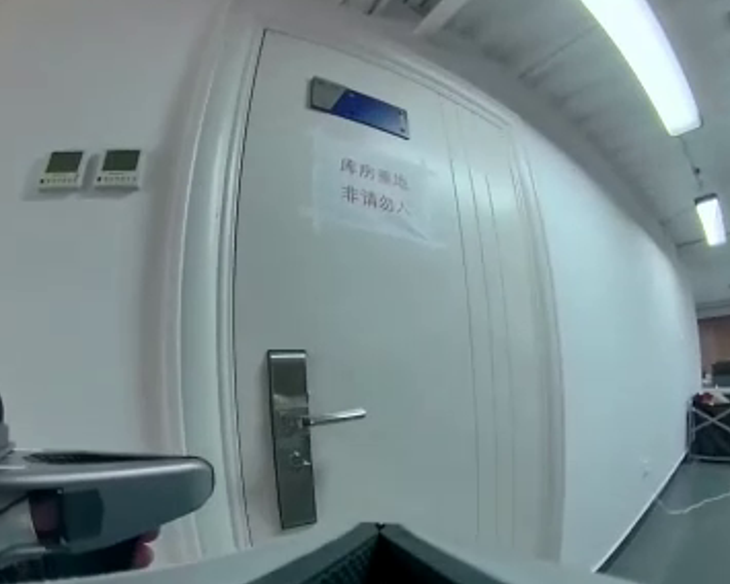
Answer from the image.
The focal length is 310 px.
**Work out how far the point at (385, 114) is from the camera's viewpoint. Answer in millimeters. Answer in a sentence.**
Seen from the camera, the point at (385, 114) lies at a depth of 819 millimeters.

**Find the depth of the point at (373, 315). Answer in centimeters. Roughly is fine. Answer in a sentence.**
The range from the camera to the point at (373, 315) is 65 centimeters.

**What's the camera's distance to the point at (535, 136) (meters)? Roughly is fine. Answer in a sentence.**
Seen from the camera, the point at (535, 136) lies at a depth of 1.25 meters.

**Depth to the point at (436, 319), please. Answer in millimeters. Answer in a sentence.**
In camera coordinates, the point at (436, 319) has a depth of 725 millimeters.

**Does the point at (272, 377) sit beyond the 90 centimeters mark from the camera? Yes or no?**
No

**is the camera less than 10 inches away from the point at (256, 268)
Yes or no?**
No

